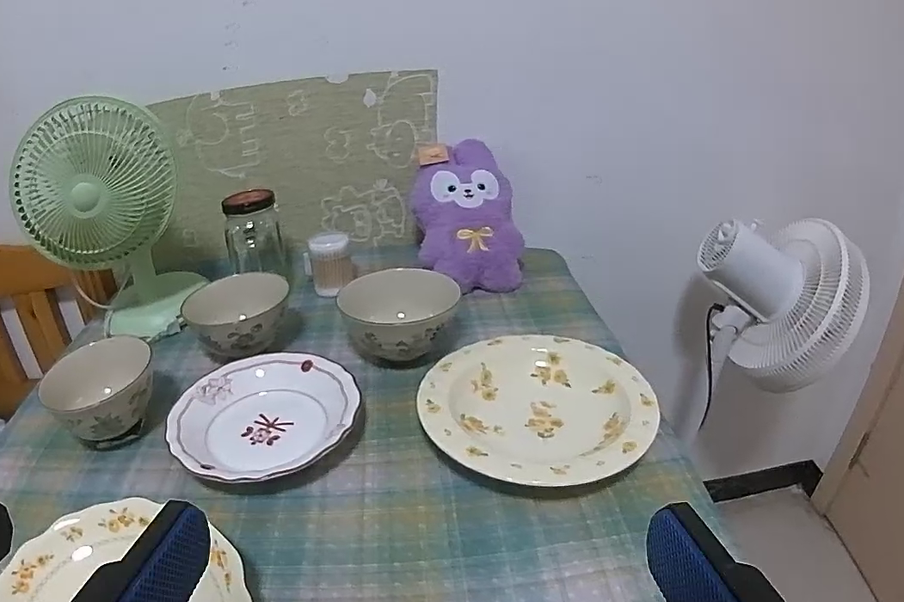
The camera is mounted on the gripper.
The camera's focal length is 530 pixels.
The physical width of the purple plush toy at pixel <461, 199> comes out to 118 mm.
Depth-wise, of the green desk fan at pixel <93, 175> and the white floor fan at pixel <796, 288>, the nearer is the green desk fan.
The plate at pixel <547, 412> and the purple plush toy at pixel <461, 199> differ in depth, and the closer of them is the plate.
